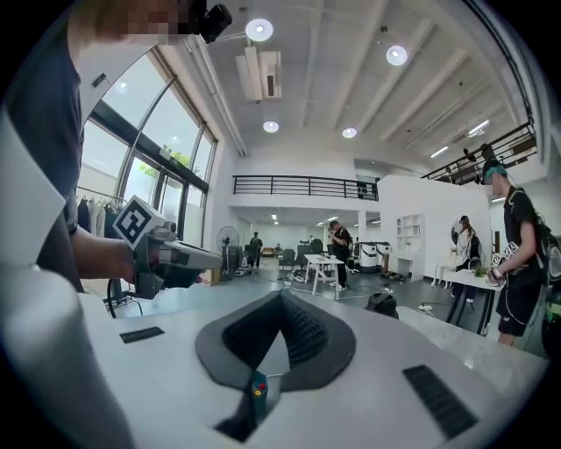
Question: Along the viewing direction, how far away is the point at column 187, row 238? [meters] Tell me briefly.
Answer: The depth is 2.90 meters.

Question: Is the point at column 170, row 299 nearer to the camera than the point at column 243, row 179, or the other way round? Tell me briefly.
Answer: The nearer one is the point at column 170, row 299.

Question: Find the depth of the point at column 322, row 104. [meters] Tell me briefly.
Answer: Maybe 3.78 meters.

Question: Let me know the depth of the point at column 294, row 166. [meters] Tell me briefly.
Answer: Close to 5.00 meters.

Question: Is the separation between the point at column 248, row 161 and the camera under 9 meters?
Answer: Yes.

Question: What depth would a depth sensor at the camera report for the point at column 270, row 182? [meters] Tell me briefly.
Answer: The camera is 4.96 meters from the point at column 270, row 182.

